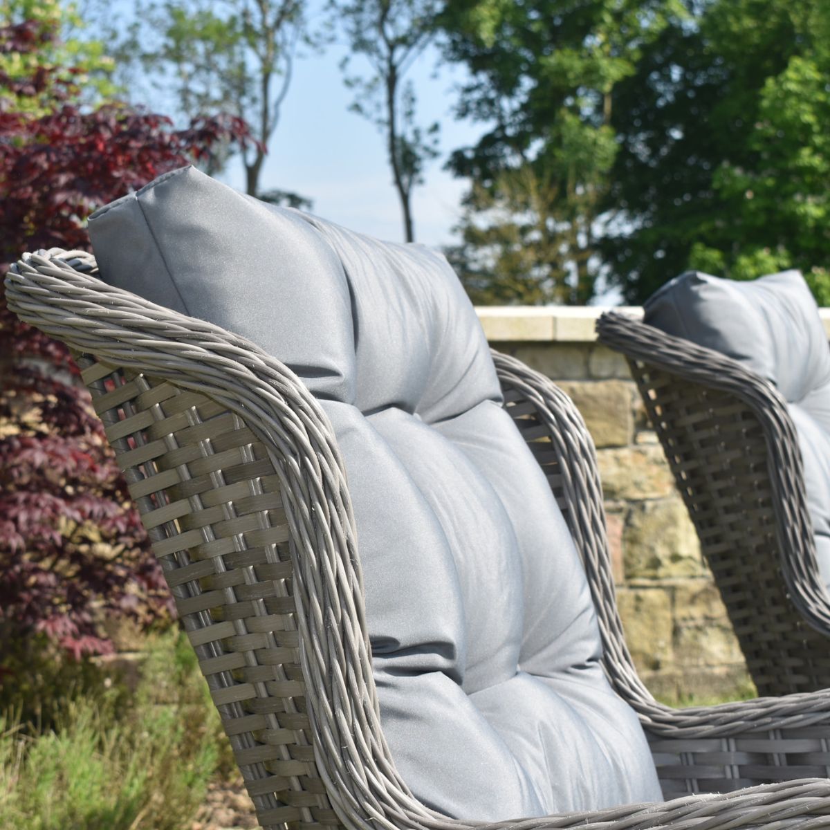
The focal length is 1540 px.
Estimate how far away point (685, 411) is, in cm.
153.0
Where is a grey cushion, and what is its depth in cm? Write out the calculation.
Position in the image: (413, 497)
Edge pixels: (189, 169), (597, 806)
Apparent size = sqrt((597 - 189)**2 + (806 - 169)**2) = 756 px
Real size ~ 60.0 cm
Distance from the camera = focal length * real size / apparent size = 1540 * 60.0 / 756 = 122.2 cm
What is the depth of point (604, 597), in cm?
136.9
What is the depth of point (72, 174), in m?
1.75
